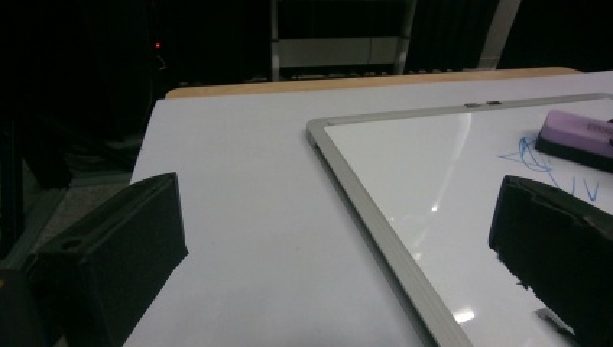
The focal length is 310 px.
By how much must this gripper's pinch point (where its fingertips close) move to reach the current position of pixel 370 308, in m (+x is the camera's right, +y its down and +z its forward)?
(0.027, 0.069, 0.064)

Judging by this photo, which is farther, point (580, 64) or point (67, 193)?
point (67, 193)

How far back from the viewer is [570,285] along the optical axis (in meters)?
0.067

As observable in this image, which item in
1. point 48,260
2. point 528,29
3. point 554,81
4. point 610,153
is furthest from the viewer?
point 528,29

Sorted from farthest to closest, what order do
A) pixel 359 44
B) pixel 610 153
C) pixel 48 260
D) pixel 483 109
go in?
pixel 359 44 → pixel 483 109 → pixel 610 153 → pixel 48 260

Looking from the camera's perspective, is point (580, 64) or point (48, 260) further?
point (580, 64)

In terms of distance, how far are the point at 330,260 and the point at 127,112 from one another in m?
1.412

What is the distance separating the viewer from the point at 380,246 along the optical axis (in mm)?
202

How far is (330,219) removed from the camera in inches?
9.36

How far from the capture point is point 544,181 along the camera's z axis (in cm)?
27.1

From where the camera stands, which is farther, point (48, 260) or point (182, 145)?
point (182, 145)

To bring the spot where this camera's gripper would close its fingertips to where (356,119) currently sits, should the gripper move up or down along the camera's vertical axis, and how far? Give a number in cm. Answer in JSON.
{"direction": "up", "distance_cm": 6.8}

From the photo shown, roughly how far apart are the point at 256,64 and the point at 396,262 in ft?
5.881

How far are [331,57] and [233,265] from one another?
5.857ft

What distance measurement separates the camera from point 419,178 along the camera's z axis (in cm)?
26.8

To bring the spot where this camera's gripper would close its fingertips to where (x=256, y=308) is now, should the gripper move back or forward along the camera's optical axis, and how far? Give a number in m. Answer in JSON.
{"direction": "forward", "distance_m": 0.064}

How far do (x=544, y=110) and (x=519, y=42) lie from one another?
879 millimetres

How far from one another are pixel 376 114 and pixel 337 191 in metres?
0.140

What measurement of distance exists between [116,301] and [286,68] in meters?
1.852

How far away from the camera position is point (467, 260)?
0.200 metres

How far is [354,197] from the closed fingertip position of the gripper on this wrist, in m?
0.131

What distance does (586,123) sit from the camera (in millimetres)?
299

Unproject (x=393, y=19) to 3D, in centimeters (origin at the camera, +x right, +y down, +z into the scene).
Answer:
(49.3, -87.4, 176.7)

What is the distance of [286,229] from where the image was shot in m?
0.228

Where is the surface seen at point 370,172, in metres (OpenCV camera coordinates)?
(0.056, -0.001, 0.274)

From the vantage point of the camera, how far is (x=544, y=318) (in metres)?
0.171

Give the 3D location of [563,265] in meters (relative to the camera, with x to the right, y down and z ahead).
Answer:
(0.056, 0.020, 0.068)
